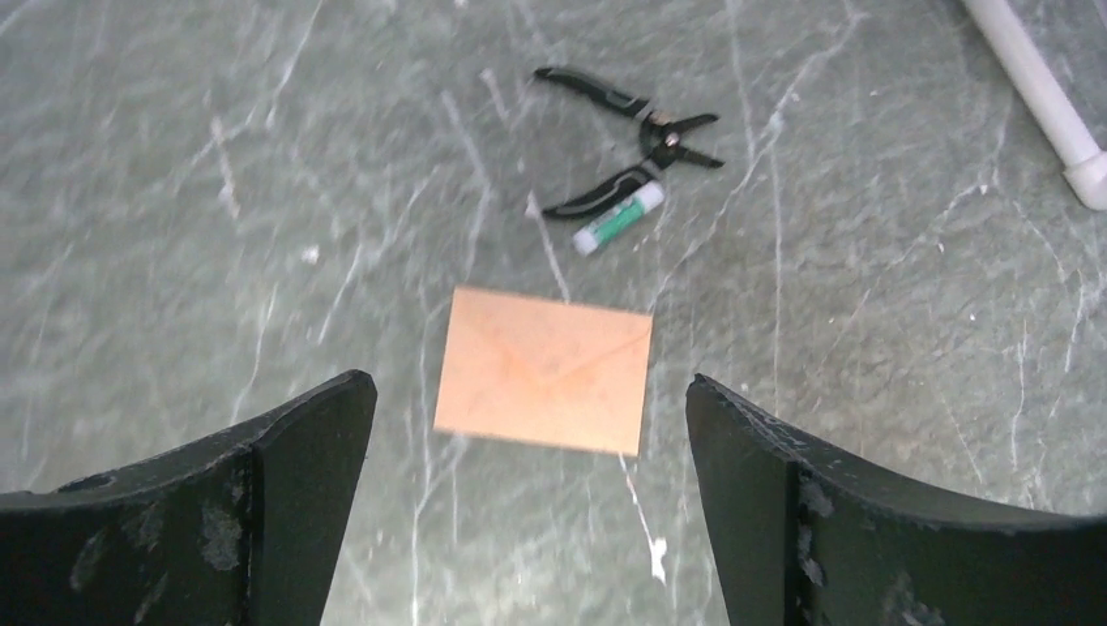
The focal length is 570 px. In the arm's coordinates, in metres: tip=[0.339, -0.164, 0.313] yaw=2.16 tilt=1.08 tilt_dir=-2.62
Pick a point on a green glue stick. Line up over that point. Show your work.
Green glue stick: pixel (624, 214)
Going straight down, the gripper lands at: (495, 407)
Offset right in the image ≈ 0.097 m
Offset up in the image ≈ 0.154 m
Image right, in the arm's axes = (cos(yaw), sin(yaw)) = (cos(2.16), sin(2.16)) = (-0.556, 0.831)
Image up, in the arm's axes = (-sin(yaw), cos(yaw)) = (-0.831, -0.556)
Move = offset right × image right + offset up × image up = 0.097 × (-0.556, 0.831) + 0.154 × (-0.831, -0.556) = (-0.182, -0.005) m
Target = tip + move = (0.339, -0.164) + (-0.182, -0.005) = (0.157, -0.169) m
Distance to move = √((-0.182)² + (-0.005)²) = 0.182 m
Lined up already (within 0.02 m)? 0.182 ≥ 0.02, so no
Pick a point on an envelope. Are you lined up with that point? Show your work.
Envelope: pixel (547, 359)
Going straight down, the gripper lands at: (495, 407)
Offset right in the image ≈ 0.039 m
Offset up in the image ≈ 0.039 m
Image right, in the arm's axes = (cos(yaw), sin(yaw)) = (cos(2.16), sin(2.16)) = (-0.556, 0.831)
Image up, in the arm's axes = (-sin(yaw), cos(yaw)) = (-0.831, -0.556)
Move = offset right × image right + offset up × image up = 0.039 × (-0.556, 0.831) + 0.039 × (-0.831, -0.556) = (-0.054, 0.011) m
Target = tip + move = (0.339, -0.164) + (-0.054, 0.011) = (0.285, -0.153) m
Distance to move = √((-0.054)² + 0.011²) = 0.055 m
Lined up (within 0.02 m)? 0.055 ≥ 0.02, so no
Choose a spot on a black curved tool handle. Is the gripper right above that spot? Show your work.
Black curved tool handle: pixel (628, 104)
Going straight down, the gripper lands at: (495, 407)
Offset right in the image ≈ 0.103 m
Offset up in the image ≈ 0.253 m
Image right, in the arm's axes = (cos(yaw), sin(yaw)) = (cos(2.16), sin(2.16)) = (-0.556, 0.831)
Image up, in the arm's axes = (-sin(yaw), cos(yaw)) = (-0.831, -0.556)
Move = offset right × image right + offset up × image up = 0.103 × (-0.556, 0.831) + 0.253 × (-0.831, -0.556) = (-0.268, -0.055) m
Target = tip + move = (0.339, -0.164) + (-0.268, -0.055) = (0.071, -0.219) m
Distance to move = √((-0.268)² + (-0.055)²) = 0.274 m
Lined up (within 0.02 m)? 0.274 ≥ 0.02, so no
